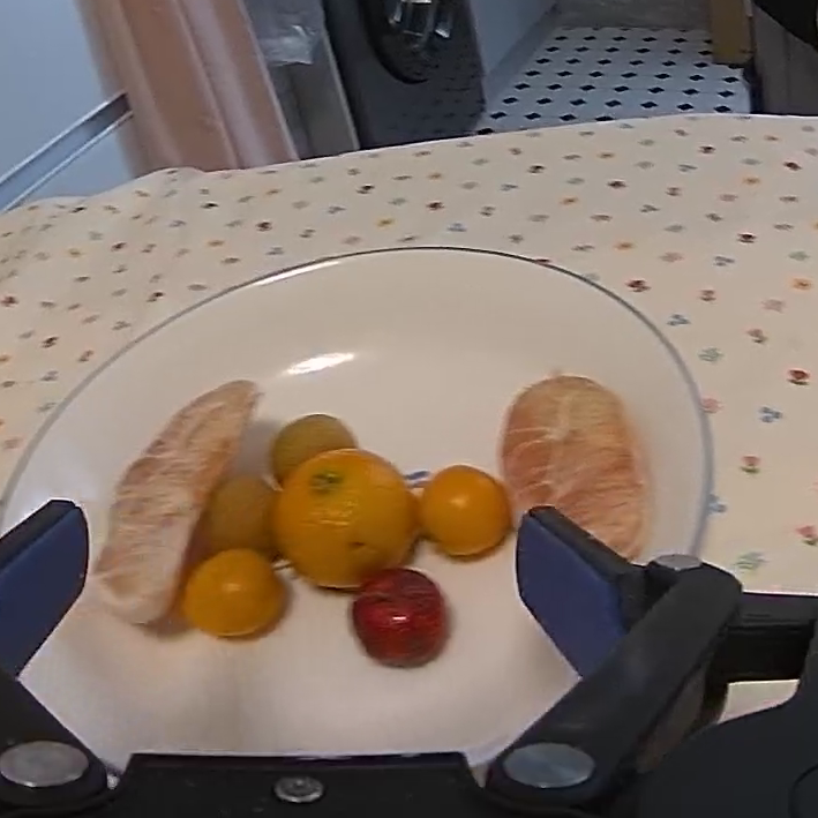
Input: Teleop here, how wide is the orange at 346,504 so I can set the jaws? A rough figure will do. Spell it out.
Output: Four centimetres.
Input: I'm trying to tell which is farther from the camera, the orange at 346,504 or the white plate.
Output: The white plate.
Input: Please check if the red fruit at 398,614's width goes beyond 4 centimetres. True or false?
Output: False.
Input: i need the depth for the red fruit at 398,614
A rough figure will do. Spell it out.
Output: Twenty centimetres.
